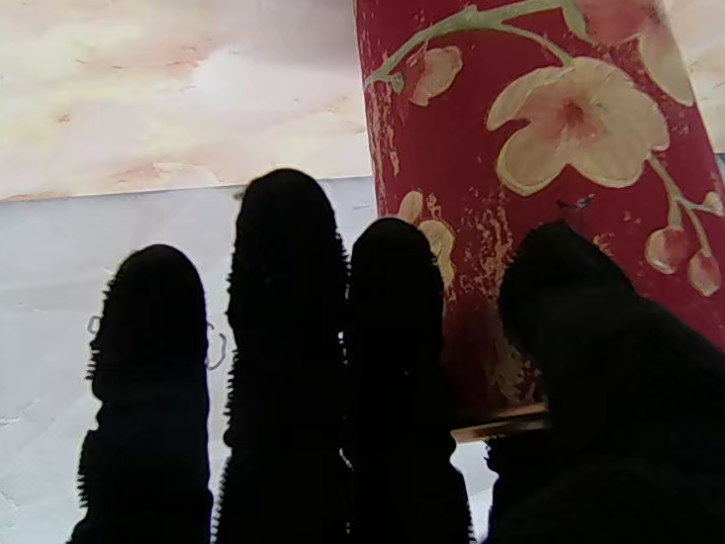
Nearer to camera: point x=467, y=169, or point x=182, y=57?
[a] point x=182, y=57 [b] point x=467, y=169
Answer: b
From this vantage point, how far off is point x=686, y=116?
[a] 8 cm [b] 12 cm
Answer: b
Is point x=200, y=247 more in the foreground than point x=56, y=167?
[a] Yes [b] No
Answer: b
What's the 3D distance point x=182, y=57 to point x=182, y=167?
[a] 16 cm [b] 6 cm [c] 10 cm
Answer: c
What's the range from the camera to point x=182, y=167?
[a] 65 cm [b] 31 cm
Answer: b
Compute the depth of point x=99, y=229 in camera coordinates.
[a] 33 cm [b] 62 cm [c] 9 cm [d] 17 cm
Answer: a
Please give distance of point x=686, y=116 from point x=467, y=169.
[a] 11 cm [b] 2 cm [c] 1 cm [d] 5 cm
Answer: d
